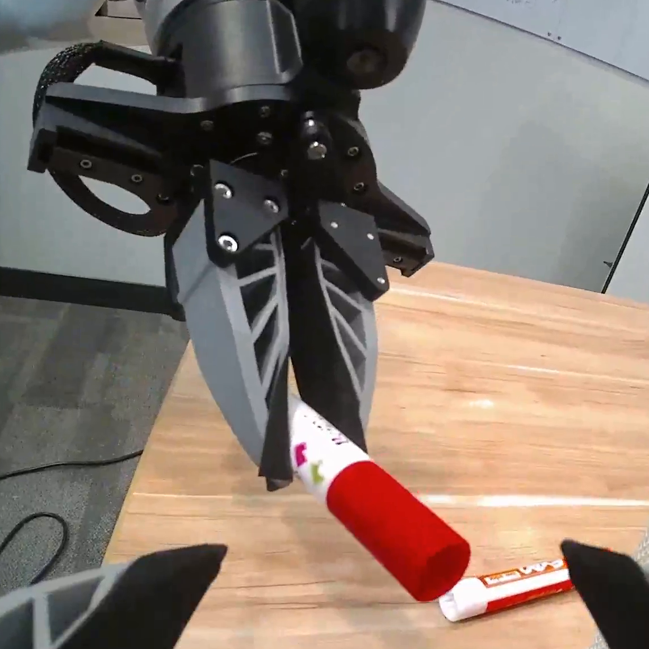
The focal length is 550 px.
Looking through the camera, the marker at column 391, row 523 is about 12.0 cm away.
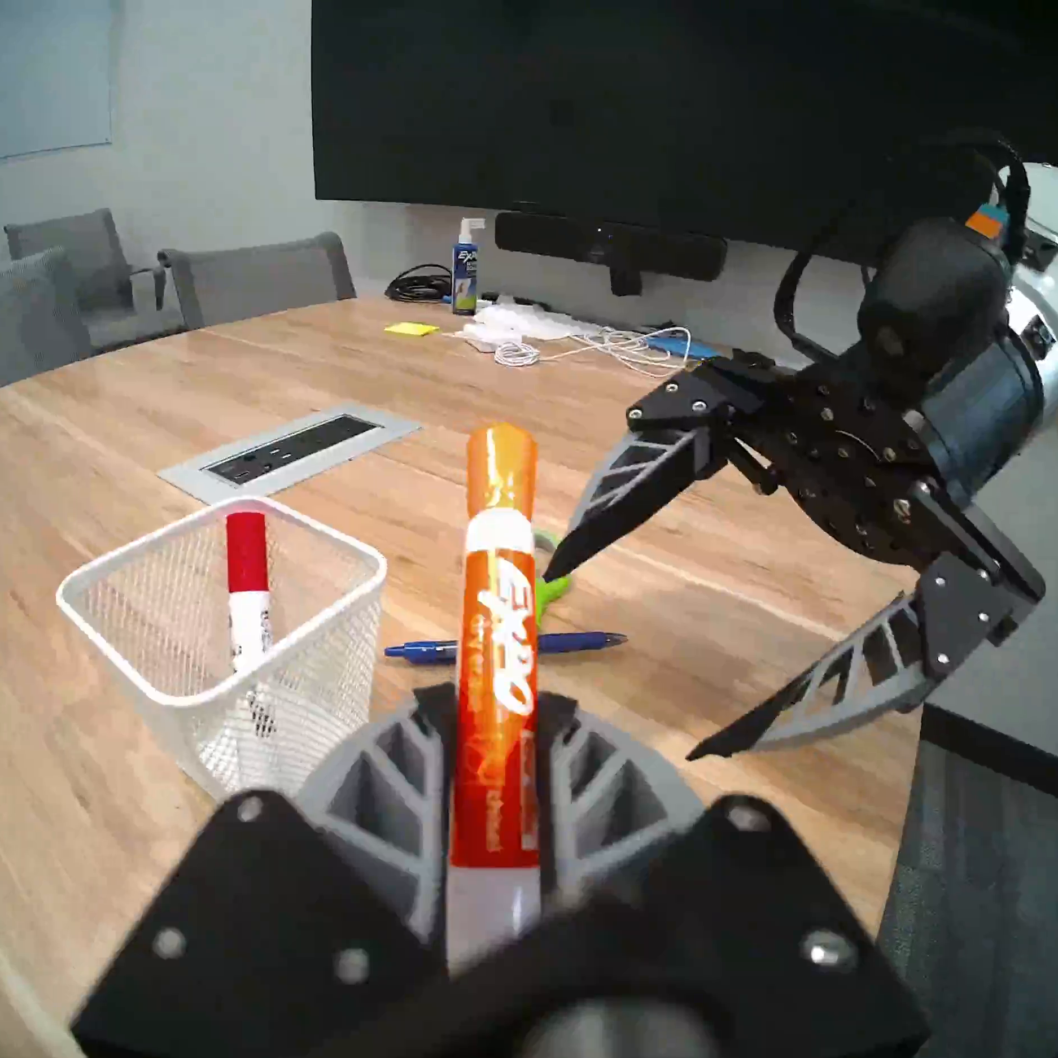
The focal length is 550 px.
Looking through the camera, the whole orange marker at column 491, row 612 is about 11.7 cm away.
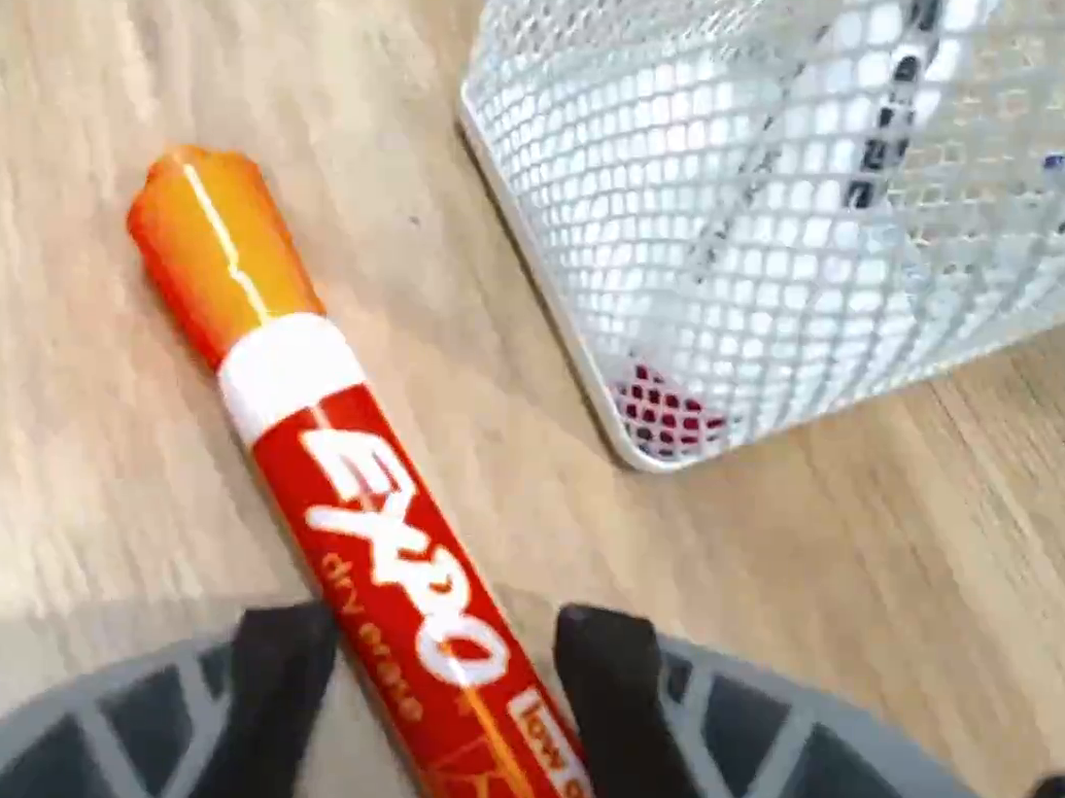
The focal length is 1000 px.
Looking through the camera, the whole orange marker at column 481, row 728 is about 10.7 cm away.
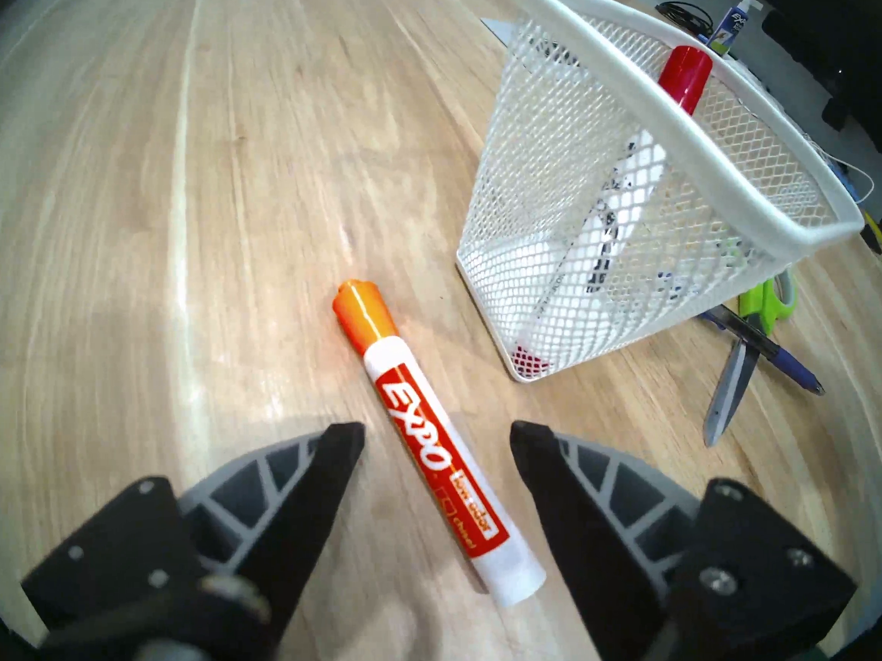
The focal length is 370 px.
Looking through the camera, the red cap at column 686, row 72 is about 11.2 cm away.
